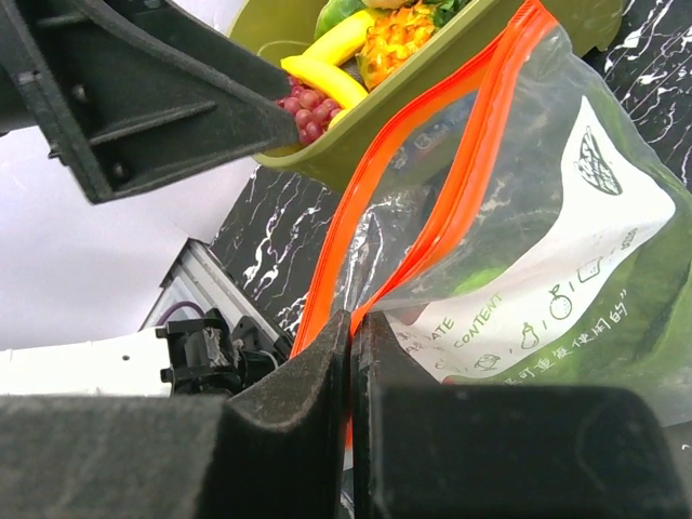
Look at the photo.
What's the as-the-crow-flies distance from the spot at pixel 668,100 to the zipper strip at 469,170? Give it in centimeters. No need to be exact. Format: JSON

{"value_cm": 37}

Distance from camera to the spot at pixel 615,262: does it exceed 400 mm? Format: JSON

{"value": false}

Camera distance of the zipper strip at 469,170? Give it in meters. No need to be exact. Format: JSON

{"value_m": 0.13}

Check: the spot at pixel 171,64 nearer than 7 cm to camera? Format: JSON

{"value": false}

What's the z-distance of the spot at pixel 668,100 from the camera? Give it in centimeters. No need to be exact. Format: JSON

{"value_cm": 38}

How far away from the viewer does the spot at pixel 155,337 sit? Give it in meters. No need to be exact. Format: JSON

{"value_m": 0.46}

